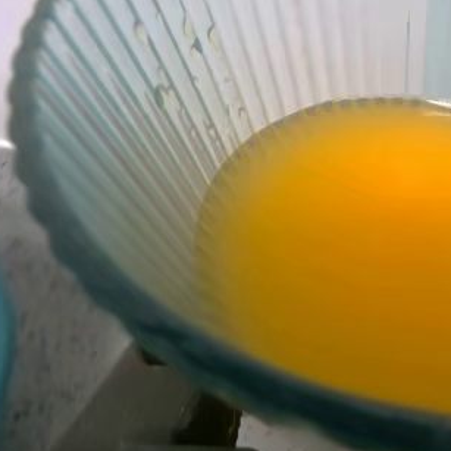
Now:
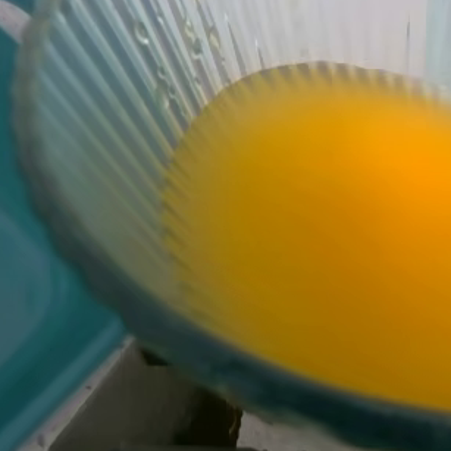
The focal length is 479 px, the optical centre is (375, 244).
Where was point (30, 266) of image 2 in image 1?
out of view
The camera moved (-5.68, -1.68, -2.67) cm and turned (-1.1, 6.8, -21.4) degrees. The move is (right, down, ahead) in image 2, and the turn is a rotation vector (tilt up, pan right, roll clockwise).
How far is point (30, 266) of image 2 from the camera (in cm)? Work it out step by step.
In image 1: out of view, so can't triangulate
Depth ≈ 19.1 cm
